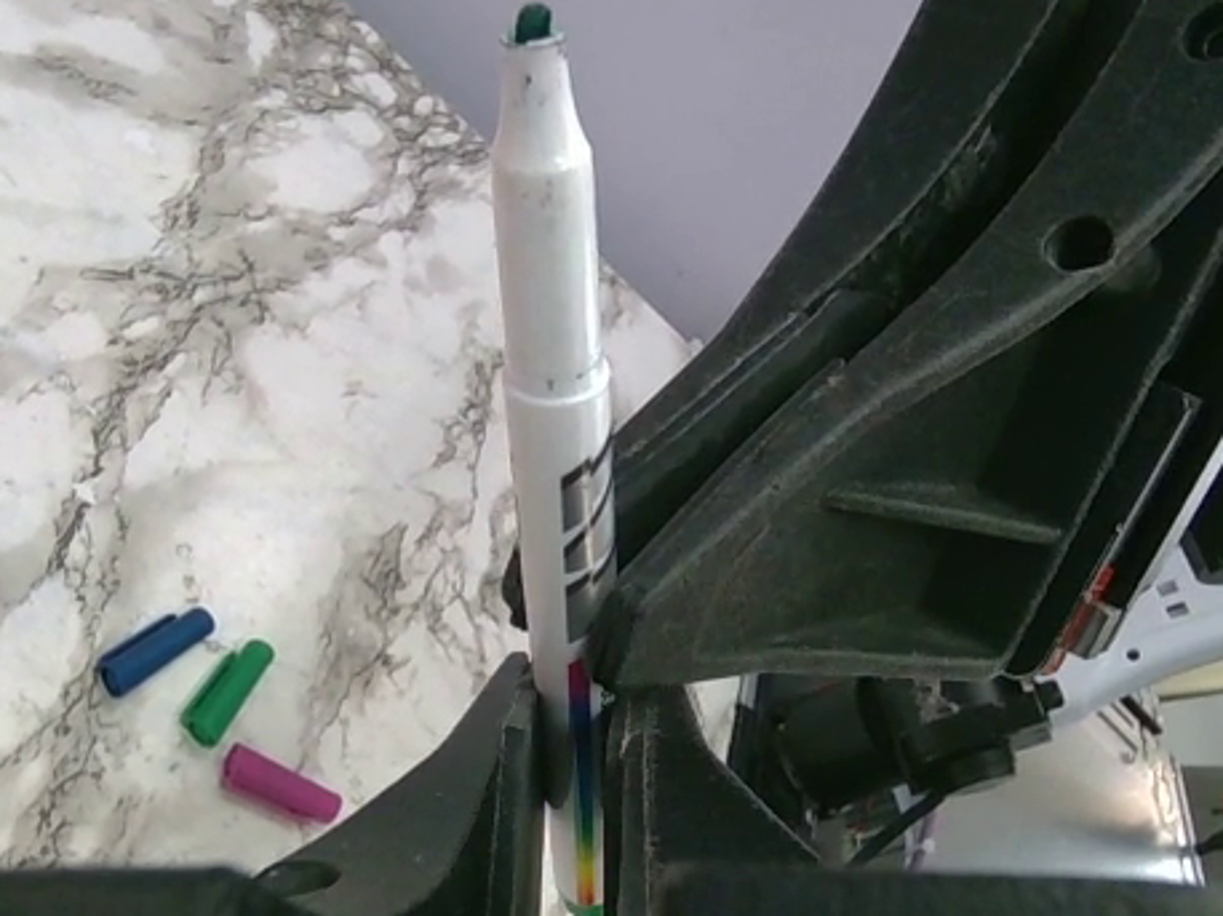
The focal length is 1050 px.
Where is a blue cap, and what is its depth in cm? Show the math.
Position in the image: (156, 644)
Edge pixels: (102, 683), (204, 610)
Size in pixels = sqrt((204 - 102)^2 + (683 - 610)^2) = 125 px
Real size ≈ 4.0 cm
Distance from the camera = focal length * real size / size in pixels = 1050 * 4.0 / 125 = 33.6 cm
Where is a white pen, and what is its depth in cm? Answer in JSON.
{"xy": [540, 156], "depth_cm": 7.8}
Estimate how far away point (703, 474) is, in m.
0.13
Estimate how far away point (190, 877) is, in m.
0.04
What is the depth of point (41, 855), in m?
0.29
